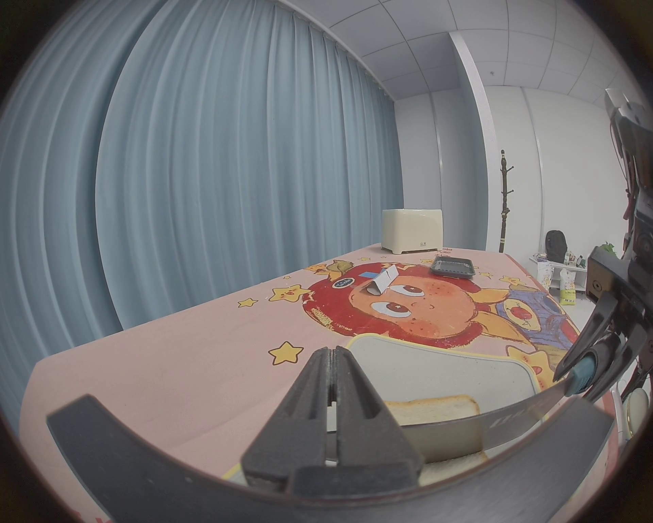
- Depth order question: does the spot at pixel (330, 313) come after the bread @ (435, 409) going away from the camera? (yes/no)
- yes
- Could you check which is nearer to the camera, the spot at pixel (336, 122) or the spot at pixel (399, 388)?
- the spot at pixel (399, 388)
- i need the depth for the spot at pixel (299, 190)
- 102.1 cm
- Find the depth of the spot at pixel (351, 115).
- 136.8 cm
